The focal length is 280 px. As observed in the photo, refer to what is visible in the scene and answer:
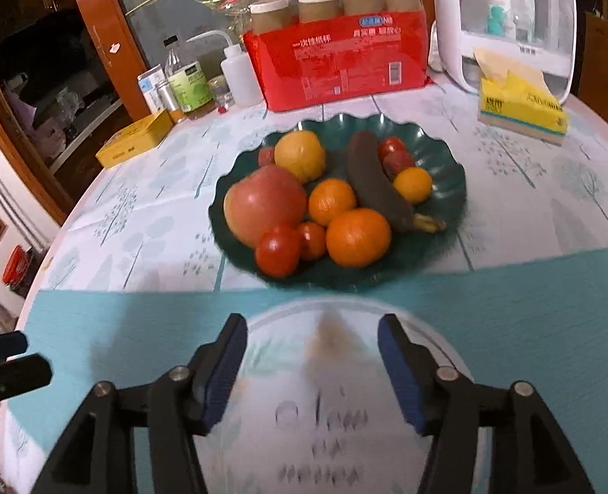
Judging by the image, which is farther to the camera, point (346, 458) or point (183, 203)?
point (183, 203)

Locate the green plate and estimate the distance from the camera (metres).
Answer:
(447, 202), 0.205 metres

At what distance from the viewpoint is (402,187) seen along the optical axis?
0.216m

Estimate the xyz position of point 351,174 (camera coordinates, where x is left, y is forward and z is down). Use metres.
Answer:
(-0.040, 0.225, -0.061)

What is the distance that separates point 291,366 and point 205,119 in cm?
50.9

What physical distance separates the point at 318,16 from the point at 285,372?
42.1 cm

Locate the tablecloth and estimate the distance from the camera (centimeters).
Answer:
(129,324), 22.6 centimeters

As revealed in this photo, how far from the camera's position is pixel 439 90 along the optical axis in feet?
1.244

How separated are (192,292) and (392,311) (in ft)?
0.556

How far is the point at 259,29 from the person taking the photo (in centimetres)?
29.3

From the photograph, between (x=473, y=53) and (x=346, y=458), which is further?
(x=473, y=53)

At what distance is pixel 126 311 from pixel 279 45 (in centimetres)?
38.4

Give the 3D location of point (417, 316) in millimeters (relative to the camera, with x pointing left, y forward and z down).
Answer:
(-77, 175, 48)

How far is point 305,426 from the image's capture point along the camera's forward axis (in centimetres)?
14.7

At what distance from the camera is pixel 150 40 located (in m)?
0.455

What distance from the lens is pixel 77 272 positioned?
304mm

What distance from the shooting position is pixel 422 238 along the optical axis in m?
0.192

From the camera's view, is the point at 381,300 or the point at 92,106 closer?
the point at 381,300

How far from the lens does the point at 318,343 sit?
18.1 centimetres
